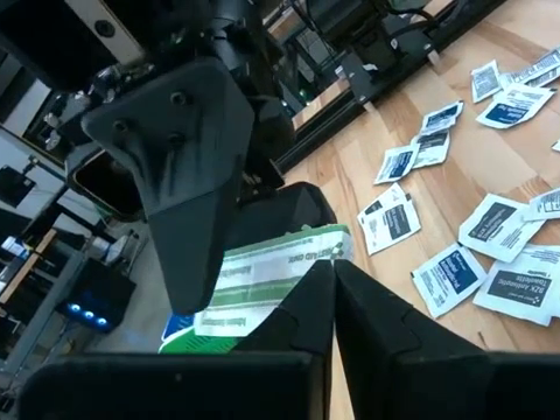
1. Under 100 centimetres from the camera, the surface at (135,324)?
no
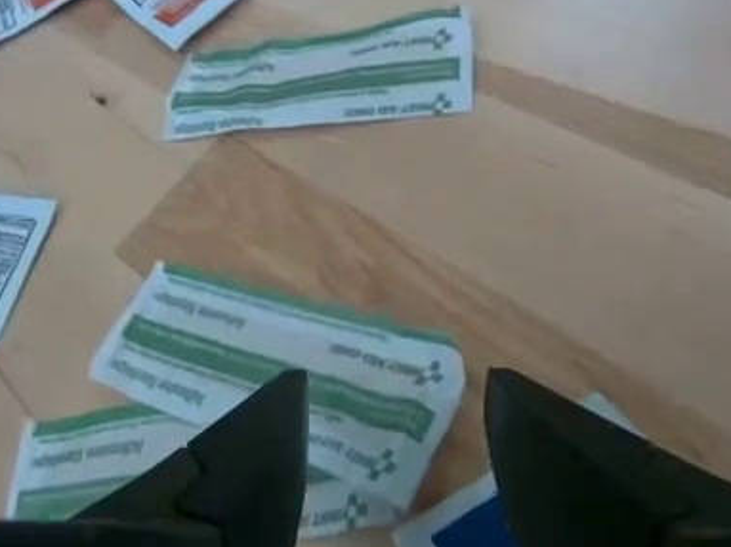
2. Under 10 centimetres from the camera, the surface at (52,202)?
no
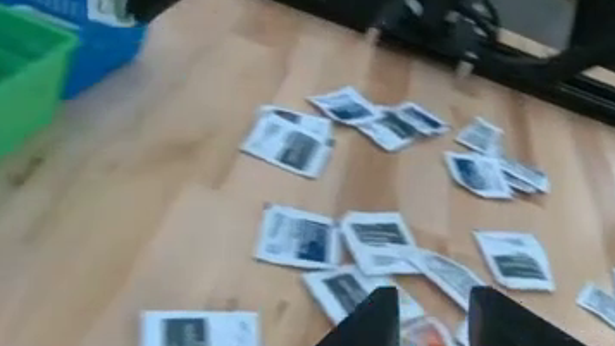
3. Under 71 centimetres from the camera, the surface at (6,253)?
yes
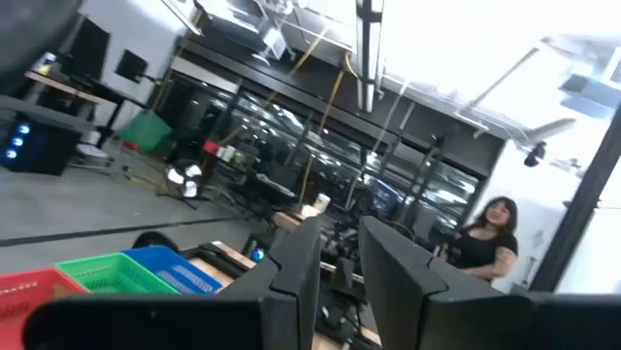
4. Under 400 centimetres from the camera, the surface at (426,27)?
yes
